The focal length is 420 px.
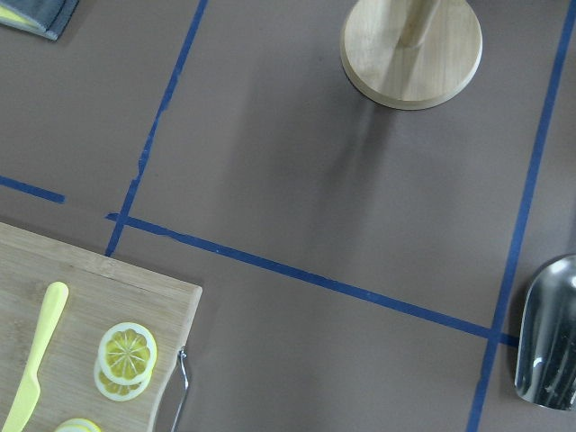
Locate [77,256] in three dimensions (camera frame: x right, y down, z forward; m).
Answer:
(-0.221, 0.043, 0.436)

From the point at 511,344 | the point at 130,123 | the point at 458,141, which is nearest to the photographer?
the point at 511,344

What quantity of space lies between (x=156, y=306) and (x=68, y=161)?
0.651 feet

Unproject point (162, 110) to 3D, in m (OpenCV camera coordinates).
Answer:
(-0.143, -0.118, 0.471)

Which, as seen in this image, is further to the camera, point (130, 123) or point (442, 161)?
point (130, 123)

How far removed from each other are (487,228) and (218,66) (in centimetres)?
34.0

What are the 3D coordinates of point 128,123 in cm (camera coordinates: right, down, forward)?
(-18.3, -10.3, 47.2)

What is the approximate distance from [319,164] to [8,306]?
0.36 meters

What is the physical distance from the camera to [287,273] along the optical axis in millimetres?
429

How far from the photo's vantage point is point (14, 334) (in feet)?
1.40

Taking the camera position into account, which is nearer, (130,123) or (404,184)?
(404,184)

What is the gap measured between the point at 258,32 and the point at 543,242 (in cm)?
37.8

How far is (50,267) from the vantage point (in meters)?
0.44

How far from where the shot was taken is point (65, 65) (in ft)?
1.61

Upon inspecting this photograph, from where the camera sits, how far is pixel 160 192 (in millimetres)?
455

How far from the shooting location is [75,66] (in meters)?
0.49

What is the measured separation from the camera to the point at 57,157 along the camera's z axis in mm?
473

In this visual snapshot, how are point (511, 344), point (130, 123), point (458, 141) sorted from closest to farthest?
point (511, 344), point (458, 141), point (130, 123)

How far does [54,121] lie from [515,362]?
55.4cm

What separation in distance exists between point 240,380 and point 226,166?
22.2 centimetres

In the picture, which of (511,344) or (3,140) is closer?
(511,344)

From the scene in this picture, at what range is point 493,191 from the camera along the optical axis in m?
0.42

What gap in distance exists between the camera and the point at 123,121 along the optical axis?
473 millimetres
